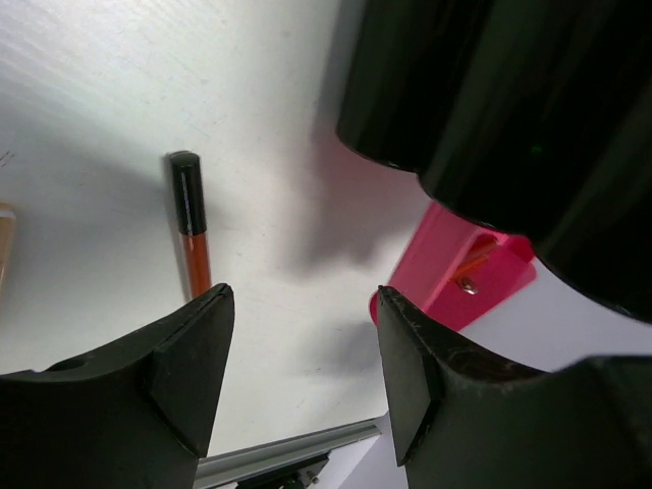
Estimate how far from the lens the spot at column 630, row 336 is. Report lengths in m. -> 0.589 m
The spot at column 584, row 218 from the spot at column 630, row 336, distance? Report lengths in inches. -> 23.8 in
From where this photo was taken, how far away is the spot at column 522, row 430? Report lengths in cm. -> 4.8 cm
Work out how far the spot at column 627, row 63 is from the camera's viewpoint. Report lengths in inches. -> 5.0 in
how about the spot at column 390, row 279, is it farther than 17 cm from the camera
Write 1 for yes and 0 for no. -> 1
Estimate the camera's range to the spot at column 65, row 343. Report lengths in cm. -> 19.7 cm
